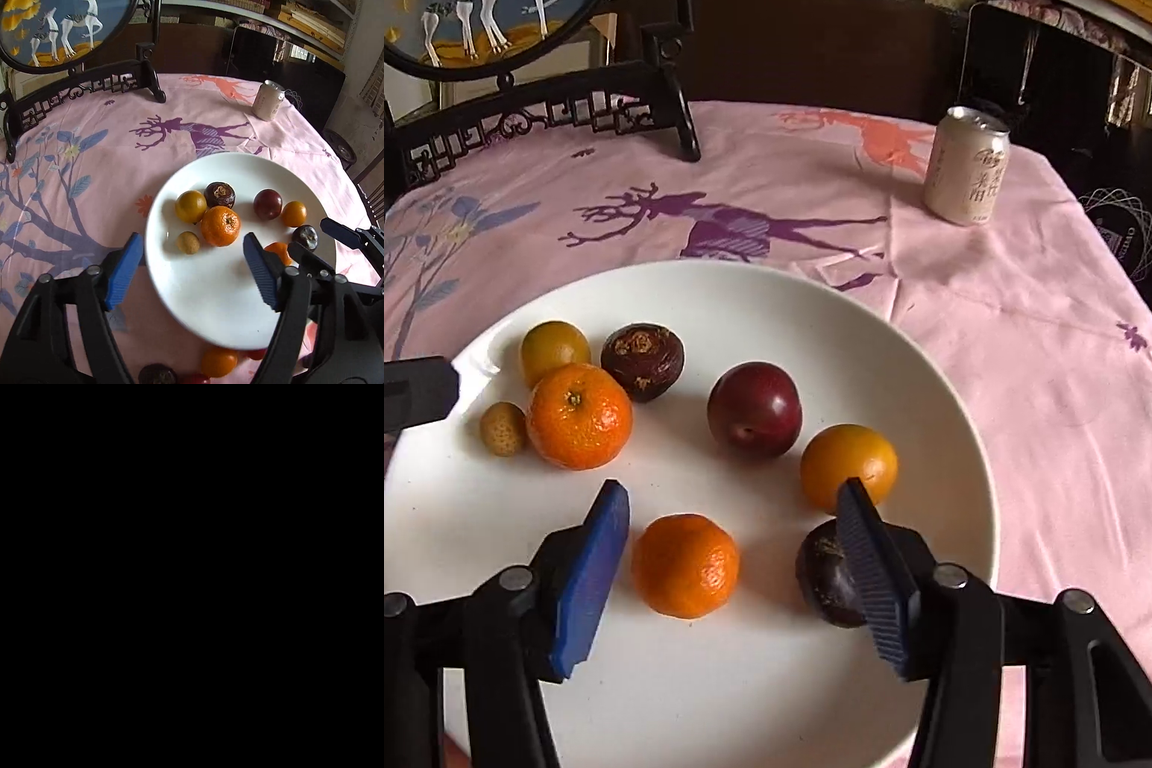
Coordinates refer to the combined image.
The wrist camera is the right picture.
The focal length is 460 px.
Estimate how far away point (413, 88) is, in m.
0.963
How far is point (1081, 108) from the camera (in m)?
1.570
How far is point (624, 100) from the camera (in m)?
0.426
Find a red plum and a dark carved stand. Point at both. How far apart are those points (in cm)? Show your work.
Red plum: at (753, 410), depth ≈ 17.5 cm
Dark carved stand: at (519, 110), depth ≈ 39.2 cm
Gap in the image plane ≈ 37.9 cm
Depth gap = 39.2 - 17.5 = 21.7 cm
Total distance = sqrt(gap in the image plane^2 + depth gap^2) = sqrt(37.9^2 + 21.7^2) = 43.7 cm
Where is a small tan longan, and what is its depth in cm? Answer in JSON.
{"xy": [504, 430], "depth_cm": 18.4}
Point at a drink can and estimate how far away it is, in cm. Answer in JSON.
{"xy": [968, 166], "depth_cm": 29.5}
